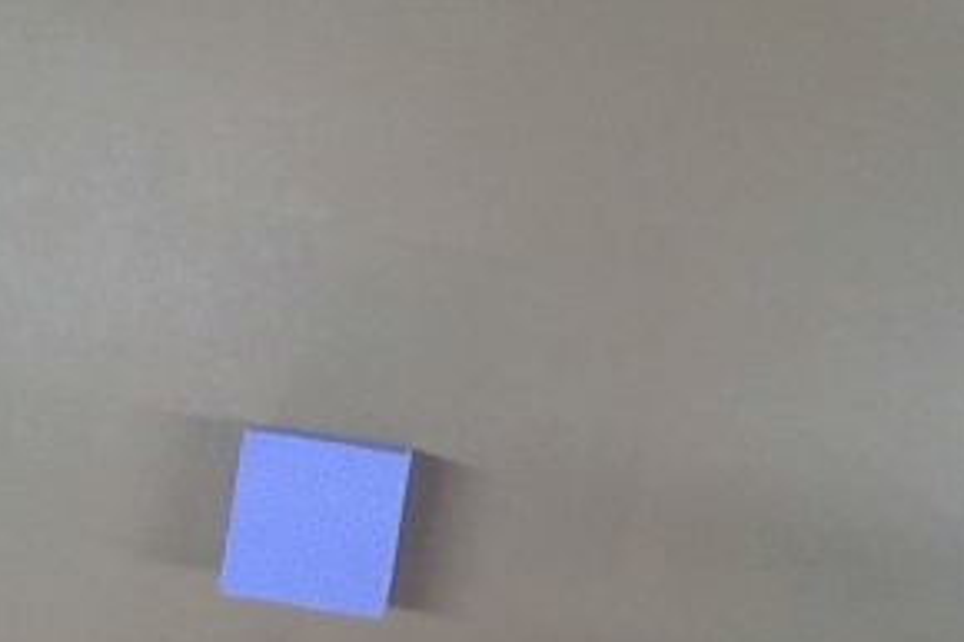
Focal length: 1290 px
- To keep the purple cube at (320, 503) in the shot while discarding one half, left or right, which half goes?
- Right.
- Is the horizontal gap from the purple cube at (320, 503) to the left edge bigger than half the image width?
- No.
